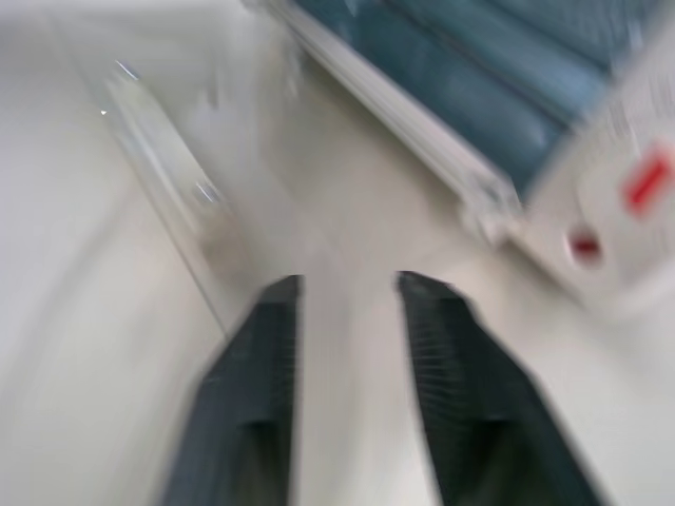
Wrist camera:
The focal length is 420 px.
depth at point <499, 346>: 0.070 m.
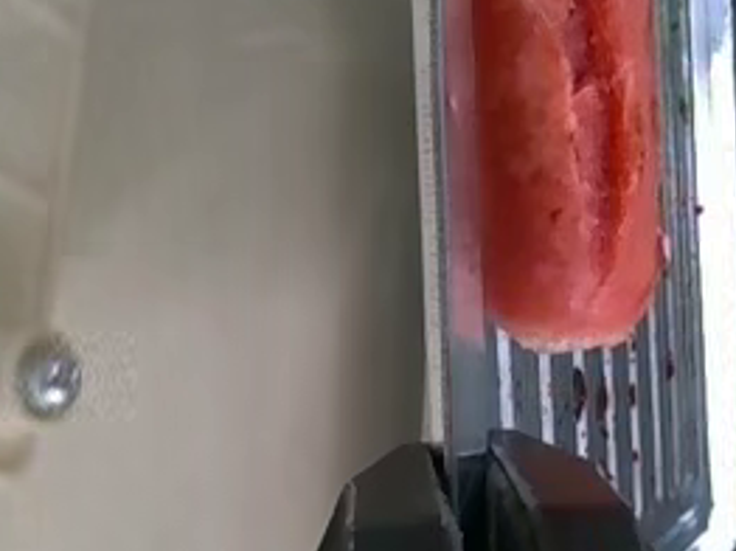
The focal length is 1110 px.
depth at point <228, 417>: 0.256 m.
